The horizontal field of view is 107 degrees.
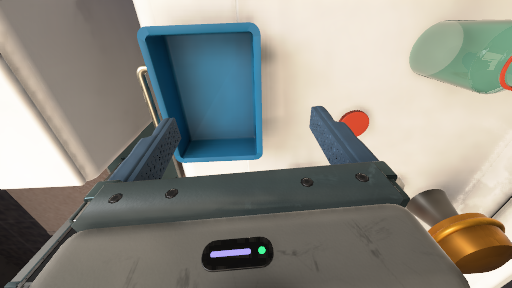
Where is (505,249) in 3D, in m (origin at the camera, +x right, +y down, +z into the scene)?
(0.438, 0.185, 0.339)

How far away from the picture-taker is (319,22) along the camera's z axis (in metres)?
0.271

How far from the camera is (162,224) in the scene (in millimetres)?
61

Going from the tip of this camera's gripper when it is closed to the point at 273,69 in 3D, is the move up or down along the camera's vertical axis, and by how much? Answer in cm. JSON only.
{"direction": "up", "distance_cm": 9.9}

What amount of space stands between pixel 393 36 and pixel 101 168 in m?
0.651

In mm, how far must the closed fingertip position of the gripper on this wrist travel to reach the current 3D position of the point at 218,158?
162

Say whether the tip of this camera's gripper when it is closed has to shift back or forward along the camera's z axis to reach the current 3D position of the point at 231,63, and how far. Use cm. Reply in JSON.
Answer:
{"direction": "forward", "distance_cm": 12.5}

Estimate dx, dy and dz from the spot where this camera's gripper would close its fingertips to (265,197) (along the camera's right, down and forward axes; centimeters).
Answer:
(1.3, 3.7, -9.5)

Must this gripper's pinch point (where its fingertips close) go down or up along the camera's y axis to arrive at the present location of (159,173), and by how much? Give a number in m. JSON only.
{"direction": "down", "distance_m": 0.037}

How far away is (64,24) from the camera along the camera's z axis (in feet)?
1.293

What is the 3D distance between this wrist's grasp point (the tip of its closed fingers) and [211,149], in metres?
0.181

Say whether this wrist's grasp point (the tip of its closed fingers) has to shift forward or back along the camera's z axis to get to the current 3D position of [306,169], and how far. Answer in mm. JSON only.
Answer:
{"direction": "back", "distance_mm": 85}

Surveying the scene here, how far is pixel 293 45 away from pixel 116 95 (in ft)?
1.671

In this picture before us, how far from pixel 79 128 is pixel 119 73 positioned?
21.6 centimetres

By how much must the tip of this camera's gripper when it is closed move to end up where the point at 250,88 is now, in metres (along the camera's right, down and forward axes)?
(0.001, -0.071, 0.146)

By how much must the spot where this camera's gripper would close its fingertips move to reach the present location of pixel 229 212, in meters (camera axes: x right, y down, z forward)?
(0.001, 0.041, -0.099)

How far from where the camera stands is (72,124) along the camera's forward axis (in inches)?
15.83

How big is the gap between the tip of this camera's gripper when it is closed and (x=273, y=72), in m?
0.175

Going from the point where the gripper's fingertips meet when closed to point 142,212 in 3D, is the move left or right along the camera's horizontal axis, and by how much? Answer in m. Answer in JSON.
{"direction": "left", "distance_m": 0.029}

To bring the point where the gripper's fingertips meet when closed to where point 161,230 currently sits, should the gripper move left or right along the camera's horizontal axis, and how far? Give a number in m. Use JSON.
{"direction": "left", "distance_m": 0.019}
